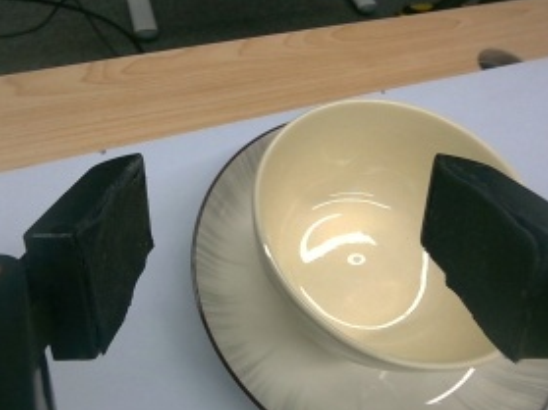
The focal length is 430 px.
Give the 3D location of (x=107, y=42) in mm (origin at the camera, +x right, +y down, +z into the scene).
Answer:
(-491, -479, 1226)

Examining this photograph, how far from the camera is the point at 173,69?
324mm

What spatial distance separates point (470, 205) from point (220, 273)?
13.6 cm

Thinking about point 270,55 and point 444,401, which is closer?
point 444,401

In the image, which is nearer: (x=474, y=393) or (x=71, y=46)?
(x=474, y=393)

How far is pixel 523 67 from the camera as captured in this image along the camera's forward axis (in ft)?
1.181

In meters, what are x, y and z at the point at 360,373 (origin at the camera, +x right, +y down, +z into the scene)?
(0.040, 0.080, 0.202)

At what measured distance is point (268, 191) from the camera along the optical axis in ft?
0.618

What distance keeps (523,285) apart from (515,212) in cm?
1.3

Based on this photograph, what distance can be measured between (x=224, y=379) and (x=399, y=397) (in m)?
0.081

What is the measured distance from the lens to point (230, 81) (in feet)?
1.074

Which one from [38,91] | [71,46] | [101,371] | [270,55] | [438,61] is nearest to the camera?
[101,371]

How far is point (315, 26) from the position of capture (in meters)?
1.379

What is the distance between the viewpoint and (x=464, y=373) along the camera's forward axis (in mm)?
210

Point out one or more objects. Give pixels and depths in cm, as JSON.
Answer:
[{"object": "bowl", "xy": [362, 242], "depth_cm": 24.0}, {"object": "wooden strip", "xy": [136, 85], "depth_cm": 30.9}]

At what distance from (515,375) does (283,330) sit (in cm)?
10.8

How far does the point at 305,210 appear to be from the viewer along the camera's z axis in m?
0.239

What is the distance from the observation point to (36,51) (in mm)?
1160
